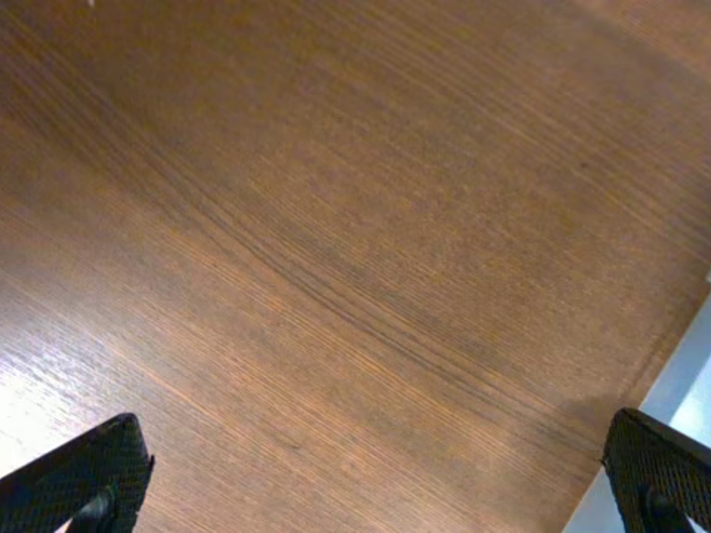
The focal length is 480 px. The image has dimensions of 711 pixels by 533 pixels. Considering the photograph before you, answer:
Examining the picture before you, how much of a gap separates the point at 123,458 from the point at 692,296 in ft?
1.142

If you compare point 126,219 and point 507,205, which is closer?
point 507,205

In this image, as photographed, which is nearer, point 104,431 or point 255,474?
point 104,431

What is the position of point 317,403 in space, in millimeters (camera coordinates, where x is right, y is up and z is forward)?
(-26, -94, 332)

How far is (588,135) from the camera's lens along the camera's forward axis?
31.7 cm

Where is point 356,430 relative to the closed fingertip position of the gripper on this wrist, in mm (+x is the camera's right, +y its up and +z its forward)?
(-4, -78, 234)

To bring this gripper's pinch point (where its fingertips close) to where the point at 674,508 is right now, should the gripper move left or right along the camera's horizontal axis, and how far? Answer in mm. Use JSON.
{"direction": "right", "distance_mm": 47}

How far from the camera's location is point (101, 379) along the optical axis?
1.138 ft

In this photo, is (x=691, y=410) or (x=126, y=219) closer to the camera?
(x=691, y=410)

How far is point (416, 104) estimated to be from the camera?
329 mm

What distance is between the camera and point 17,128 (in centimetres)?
35.6

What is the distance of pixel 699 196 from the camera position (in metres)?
0.310

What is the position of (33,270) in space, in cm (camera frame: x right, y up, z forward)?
(-22.9, -0.3, 35.3)

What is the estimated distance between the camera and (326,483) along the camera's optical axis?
0.331 meters

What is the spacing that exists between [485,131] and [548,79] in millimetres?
56

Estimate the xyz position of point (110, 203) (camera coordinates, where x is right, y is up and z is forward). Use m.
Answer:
(-0.173, 0.044, 0.348)

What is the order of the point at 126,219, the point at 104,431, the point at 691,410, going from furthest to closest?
the point at 126,219 → the point at 691,410 → the point at 104,431

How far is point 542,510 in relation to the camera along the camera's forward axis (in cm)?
31.7

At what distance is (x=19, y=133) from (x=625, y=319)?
0.444 meters

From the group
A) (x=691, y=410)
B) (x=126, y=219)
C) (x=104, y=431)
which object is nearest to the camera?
(x=104, y=431)

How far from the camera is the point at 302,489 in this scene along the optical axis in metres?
0.332

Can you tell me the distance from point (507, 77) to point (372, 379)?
0.226 metres

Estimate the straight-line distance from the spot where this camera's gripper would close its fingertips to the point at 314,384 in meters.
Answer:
0.244

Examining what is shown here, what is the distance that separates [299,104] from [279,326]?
0.507 feet

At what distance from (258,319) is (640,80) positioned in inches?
12.12

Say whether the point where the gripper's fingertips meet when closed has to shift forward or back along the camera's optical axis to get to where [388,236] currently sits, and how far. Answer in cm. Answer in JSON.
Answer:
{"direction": "forward", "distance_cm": 23.4}

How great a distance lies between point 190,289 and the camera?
1.121 feet
